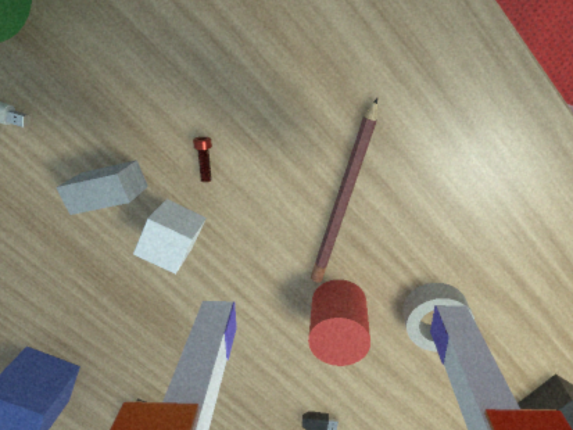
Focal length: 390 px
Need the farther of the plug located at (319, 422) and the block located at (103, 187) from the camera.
The plug.
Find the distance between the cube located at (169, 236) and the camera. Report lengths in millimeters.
277 mm.
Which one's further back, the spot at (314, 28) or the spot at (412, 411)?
The spot at (412, 411).
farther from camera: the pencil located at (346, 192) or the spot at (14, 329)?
The spot at (14, 329).
